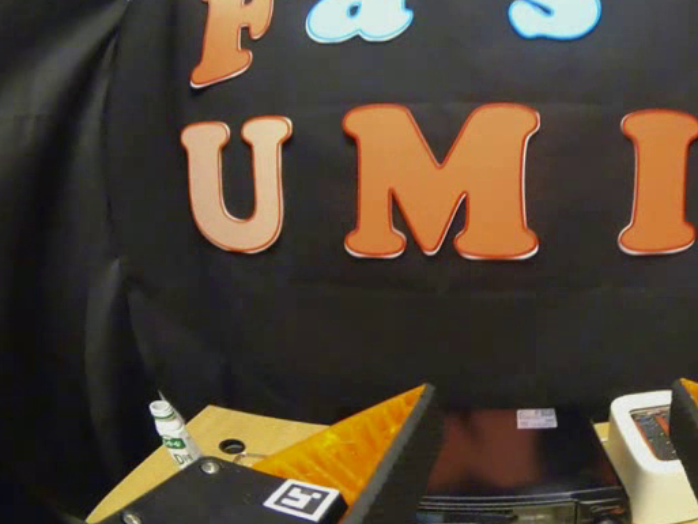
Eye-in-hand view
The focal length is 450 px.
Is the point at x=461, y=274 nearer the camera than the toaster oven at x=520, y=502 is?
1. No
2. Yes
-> 1. No
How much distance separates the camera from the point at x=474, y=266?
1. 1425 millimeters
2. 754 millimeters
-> 2. 754 millimeters
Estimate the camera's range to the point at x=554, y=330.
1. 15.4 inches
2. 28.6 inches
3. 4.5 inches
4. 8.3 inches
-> 2. 28.6 inches
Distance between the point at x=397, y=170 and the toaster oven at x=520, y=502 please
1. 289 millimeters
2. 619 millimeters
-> 2. 619 millimeters
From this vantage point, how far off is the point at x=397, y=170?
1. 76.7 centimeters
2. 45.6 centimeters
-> 1. 76.7 centimeters
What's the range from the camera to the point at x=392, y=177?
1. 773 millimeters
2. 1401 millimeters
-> 1. 773 millimeters
